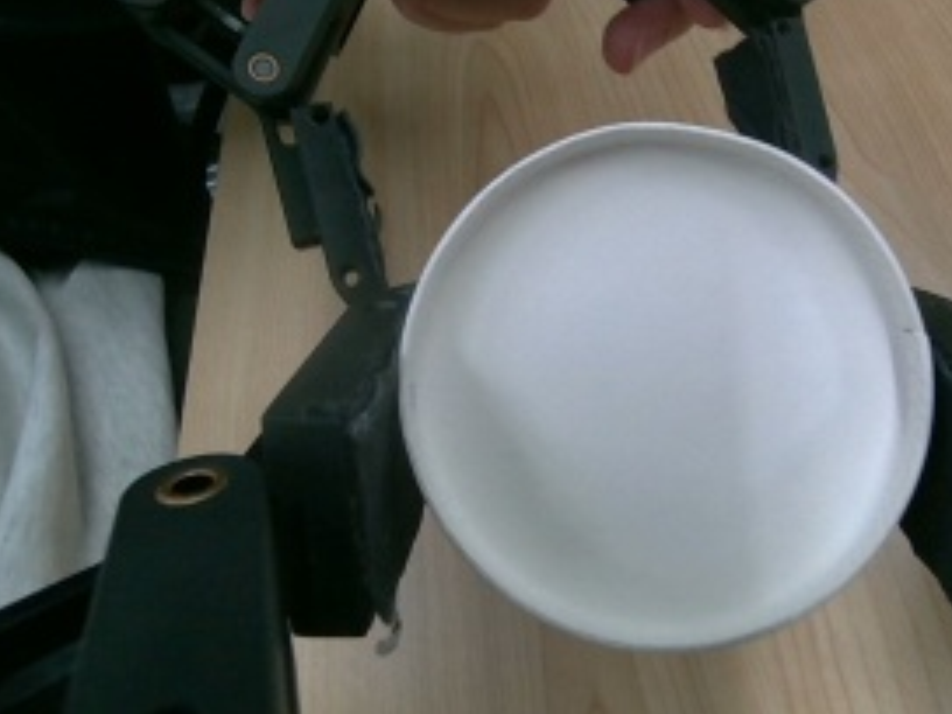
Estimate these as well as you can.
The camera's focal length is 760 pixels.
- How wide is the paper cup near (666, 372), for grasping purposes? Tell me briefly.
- Roughly 2.1 inches.
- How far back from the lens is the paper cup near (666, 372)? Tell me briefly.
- About 3.2 inches.
